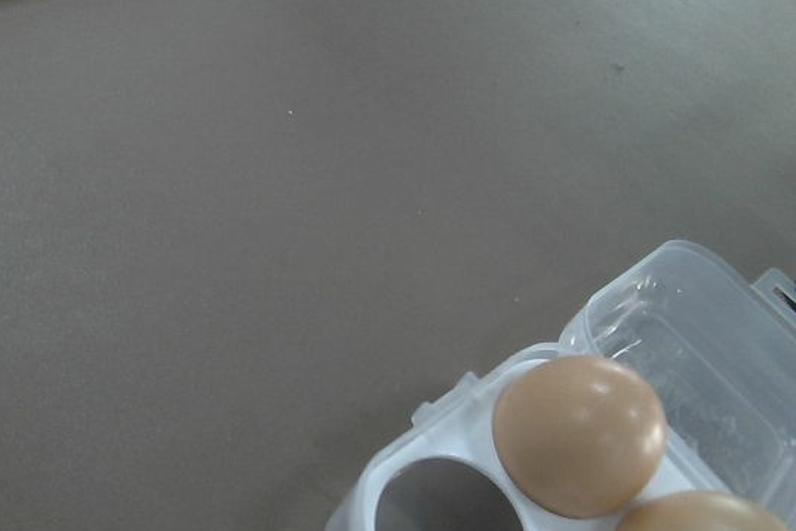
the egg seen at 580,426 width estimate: 4.0 cm
